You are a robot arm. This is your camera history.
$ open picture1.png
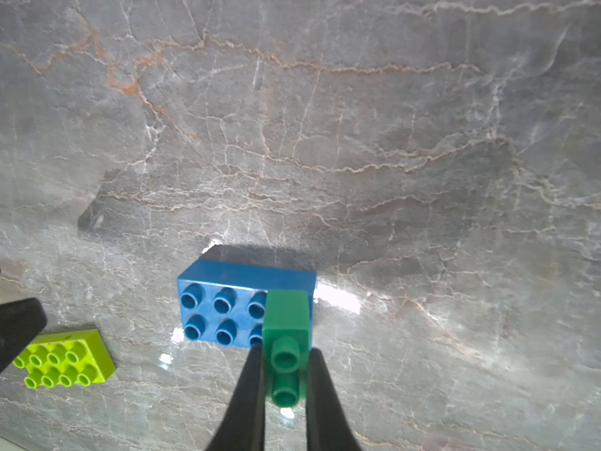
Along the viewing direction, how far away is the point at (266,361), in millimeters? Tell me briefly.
About 94 mm from the camera.
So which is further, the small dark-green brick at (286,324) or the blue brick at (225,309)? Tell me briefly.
It's the blue brick.
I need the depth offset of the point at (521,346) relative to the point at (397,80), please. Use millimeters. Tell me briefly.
The point at (521,346) is farther by 26 mm.
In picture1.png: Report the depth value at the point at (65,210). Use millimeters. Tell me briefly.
It's about 134 mm away.
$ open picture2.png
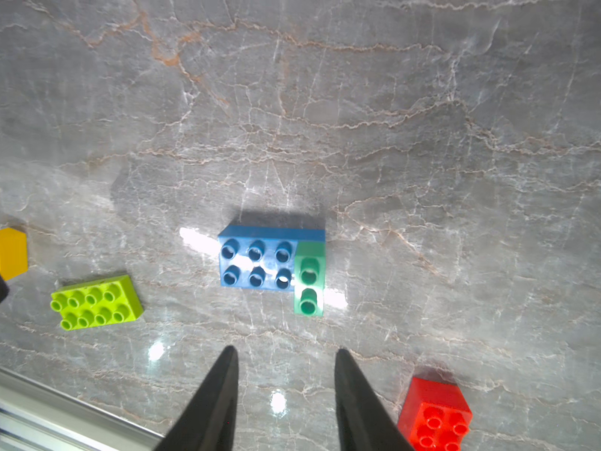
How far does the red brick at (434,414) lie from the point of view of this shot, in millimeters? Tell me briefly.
Roughly 171 mm from the viewpoint.
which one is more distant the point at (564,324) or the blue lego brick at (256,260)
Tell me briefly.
The point at (564,324) sits farther back.
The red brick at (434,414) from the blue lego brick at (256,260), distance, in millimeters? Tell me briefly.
147 mm
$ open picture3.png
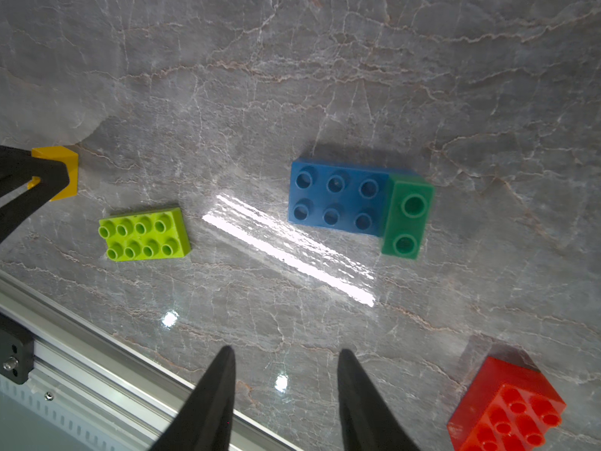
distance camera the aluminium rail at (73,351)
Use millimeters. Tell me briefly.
Close to 238 mm.
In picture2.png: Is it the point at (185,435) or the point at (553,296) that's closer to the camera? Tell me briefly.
The point at (185,435) is the nearer one.
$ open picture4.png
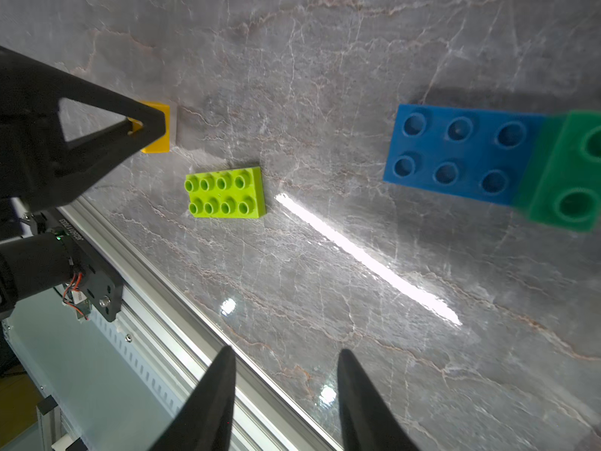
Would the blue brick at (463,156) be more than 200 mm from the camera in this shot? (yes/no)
No.
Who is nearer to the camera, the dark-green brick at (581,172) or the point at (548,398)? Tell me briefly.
The dark-green brick at (581,172) is the nearer one.
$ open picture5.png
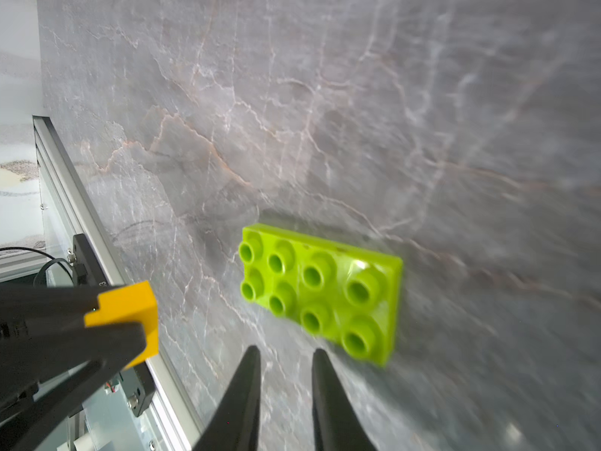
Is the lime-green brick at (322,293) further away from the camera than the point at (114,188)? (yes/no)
No.
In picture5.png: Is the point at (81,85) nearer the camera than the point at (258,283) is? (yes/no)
No.
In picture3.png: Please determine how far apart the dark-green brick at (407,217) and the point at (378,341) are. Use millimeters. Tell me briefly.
roughly 101 mm
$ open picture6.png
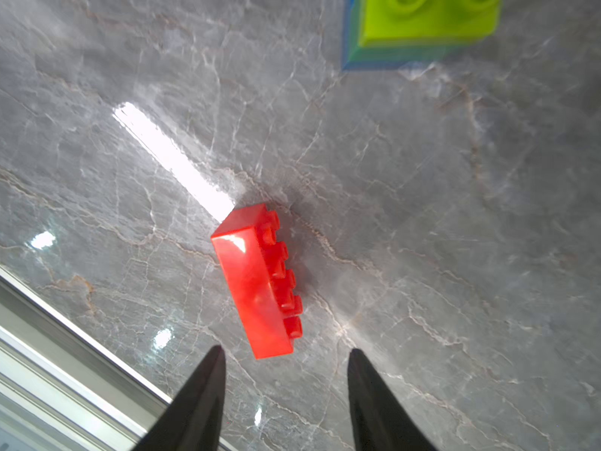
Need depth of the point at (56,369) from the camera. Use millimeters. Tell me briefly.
That's 172 mm.
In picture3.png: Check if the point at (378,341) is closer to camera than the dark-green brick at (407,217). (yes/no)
No.
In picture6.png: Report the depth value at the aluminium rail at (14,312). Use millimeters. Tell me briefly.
I'd say 158 mm.
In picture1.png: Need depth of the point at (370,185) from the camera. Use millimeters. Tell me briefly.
Approximately 110 mm.
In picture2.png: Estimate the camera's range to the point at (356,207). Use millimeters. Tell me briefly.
155 mm, roughly.
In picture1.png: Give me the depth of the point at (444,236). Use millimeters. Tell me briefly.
Maybe 113 mm.
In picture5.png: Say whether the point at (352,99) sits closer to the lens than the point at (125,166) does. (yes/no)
Yes.
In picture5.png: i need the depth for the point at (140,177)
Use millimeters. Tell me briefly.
It's 177 mm away.
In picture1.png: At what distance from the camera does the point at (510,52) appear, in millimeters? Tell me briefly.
Approximately 91 mm.
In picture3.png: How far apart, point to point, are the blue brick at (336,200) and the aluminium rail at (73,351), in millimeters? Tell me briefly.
approx 293 mm
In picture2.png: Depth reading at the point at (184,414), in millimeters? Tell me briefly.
That's 69 mm.
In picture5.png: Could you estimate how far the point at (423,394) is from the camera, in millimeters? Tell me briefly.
That's 85 mm.
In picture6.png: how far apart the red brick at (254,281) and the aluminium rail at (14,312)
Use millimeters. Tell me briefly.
It comes to 181 mm.
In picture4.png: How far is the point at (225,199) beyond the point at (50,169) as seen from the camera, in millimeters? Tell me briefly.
Something like 56 mm.
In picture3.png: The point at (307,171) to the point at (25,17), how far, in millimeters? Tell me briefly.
I get 203 mm.
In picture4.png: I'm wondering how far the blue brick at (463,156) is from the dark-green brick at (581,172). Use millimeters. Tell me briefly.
approx 33 mm
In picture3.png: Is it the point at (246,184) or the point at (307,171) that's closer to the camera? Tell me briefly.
The point at (307,171) is closer.
